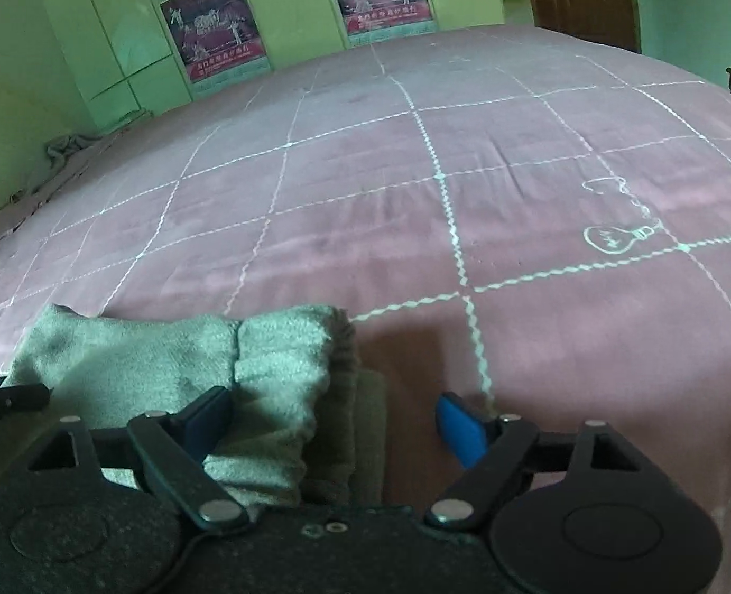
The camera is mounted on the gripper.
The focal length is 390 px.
- distance camera to the pants near (163,353): 163 millimeters
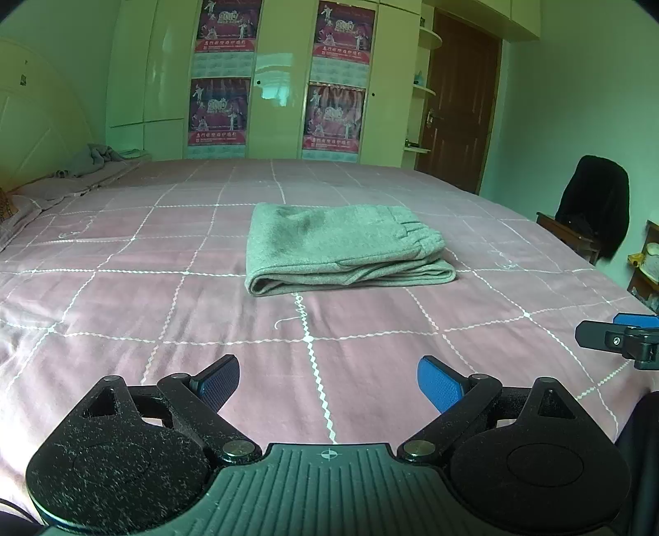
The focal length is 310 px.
- distance camera to the black garment near (593,210): 1482 millimeters
